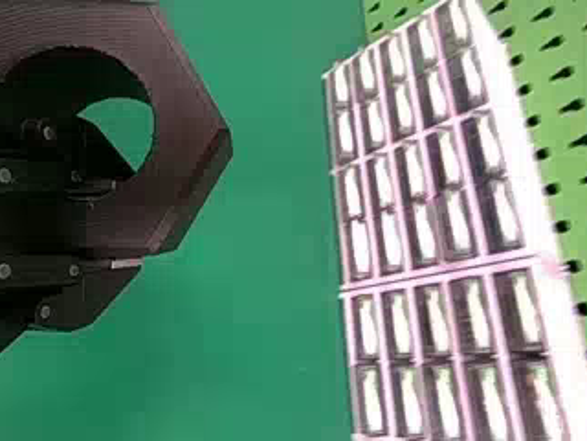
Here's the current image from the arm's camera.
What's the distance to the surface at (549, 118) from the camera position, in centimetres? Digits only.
50.8
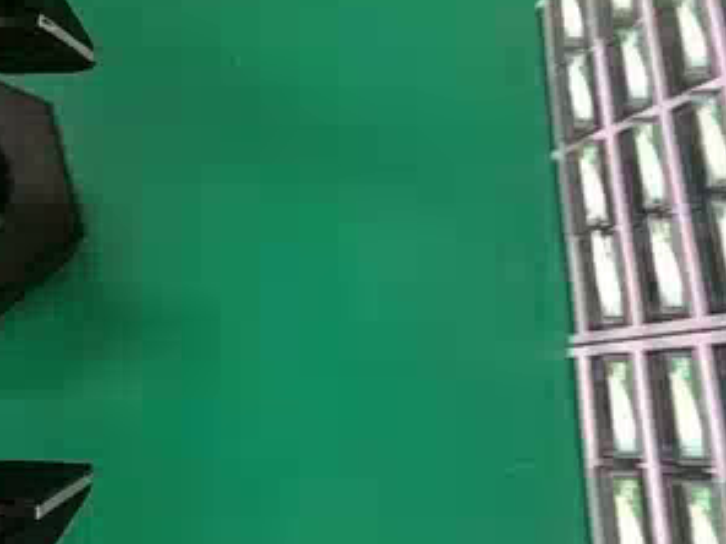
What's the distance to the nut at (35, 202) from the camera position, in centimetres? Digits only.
18.1
